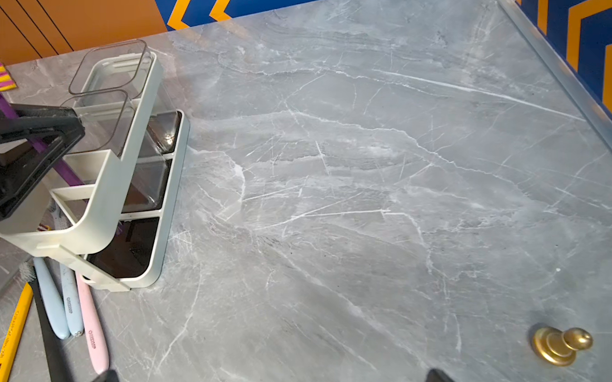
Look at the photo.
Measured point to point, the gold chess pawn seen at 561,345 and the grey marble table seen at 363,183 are 195mm apart.
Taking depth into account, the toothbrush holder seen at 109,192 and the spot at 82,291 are 129mm apart.
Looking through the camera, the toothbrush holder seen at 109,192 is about 233mm away.
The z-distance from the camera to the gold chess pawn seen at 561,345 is 233mm.
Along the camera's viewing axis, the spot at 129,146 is 266mm out.
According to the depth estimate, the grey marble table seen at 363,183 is 341mm from the camera.
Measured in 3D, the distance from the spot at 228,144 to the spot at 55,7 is 449mm.
